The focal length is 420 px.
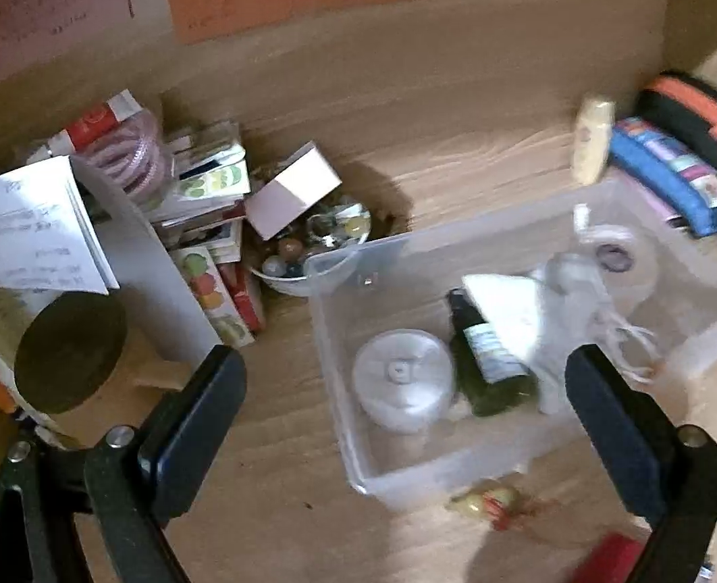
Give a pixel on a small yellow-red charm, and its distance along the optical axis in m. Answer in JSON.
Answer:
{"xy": [492, 501], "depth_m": 0.204}

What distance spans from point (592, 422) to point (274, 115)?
1.036 ft

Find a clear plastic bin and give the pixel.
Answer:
[367, 474]

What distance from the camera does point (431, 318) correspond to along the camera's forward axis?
1.045 feet

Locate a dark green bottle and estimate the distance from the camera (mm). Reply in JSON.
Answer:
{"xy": [489, 359], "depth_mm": 238}

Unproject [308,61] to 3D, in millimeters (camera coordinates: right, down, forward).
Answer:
(-44, -180, 291)

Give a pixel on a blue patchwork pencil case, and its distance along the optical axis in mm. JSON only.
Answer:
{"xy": [678, 170], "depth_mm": 301}

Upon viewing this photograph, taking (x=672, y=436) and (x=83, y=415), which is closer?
(x=672, y=436)

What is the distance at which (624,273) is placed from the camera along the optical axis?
23.1 centimetres

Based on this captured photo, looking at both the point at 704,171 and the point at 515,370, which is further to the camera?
the point at 704,171

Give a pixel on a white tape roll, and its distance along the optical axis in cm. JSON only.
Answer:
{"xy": [620, 261], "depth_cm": 23.8}

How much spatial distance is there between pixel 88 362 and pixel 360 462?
15.1cm

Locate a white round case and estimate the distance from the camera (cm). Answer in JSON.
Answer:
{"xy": [404, 388], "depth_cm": 25.0}

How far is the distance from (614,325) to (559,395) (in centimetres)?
5.9

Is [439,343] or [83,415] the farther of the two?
[439,343]

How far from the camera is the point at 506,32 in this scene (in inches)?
12.09

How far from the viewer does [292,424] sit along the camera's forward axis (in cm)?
27.7

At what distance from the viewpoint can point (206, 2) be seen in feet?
0.776

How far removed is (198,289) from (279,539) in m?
0.171

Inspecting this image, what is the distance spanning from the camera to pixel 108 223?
200mm

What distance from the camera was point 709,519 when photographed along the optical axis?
0.041m

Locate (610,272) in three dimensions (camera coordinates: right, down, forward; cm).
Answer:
(16.3, -0.8, 23.5)

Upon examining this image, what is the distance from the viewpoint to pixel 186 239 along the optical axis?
0.258m
